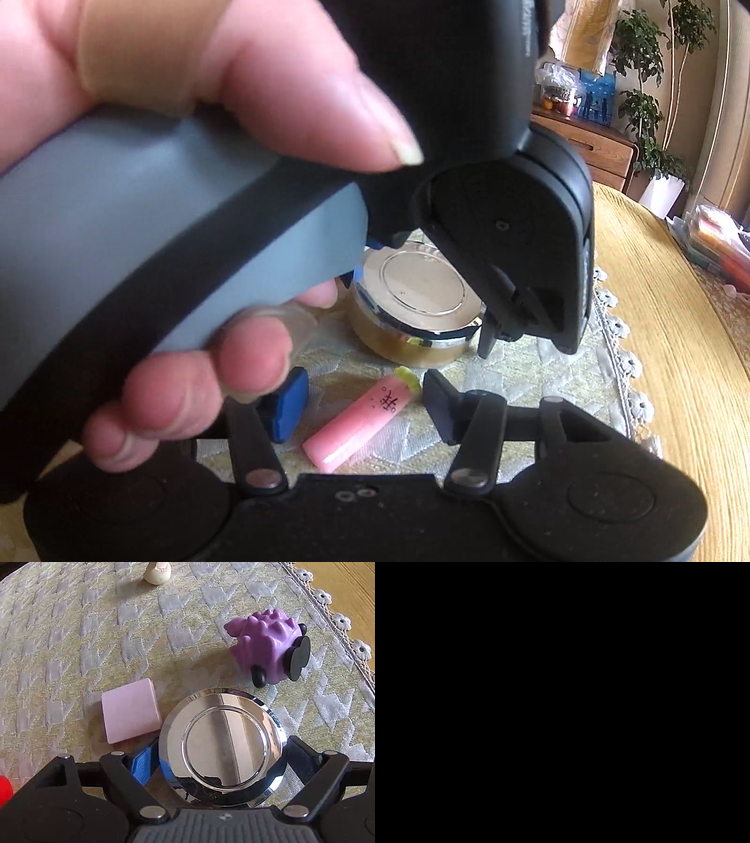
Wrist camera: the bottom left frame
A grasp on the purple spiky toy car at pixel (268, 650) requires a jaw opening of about 5.5 centimeters.
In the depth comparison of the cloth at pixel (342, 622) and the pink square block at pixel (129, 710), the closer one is the pink square block.
